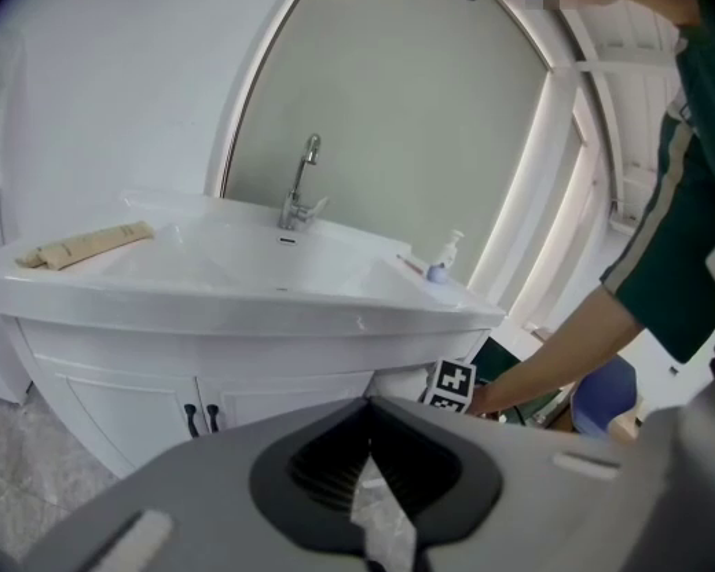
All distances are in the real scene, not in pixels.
Pixel [501, 217] lies at a distance from pixel [241, 256] of about 157.6 cm.
Measured from the camera, pixel [354, 264] is 66.5 cm away.
Judging by eye, pixel [239, 263] is 50.8 cm from the camera.
The segment joining pixel [497, 250] and pixel [354, 264] has a length of 118.0 cm.
The extra depth of pixel [521, 275] over pixel [501, 217] is 47.2 cm.
From the viewpoint of this photo, pixel [494, 352] is 59.2 cm away.
The image puts pixel [241, 256] at a depth of 50.8 cm.
The image puts pixel [497, 250] at a depth of 128.4 cm.
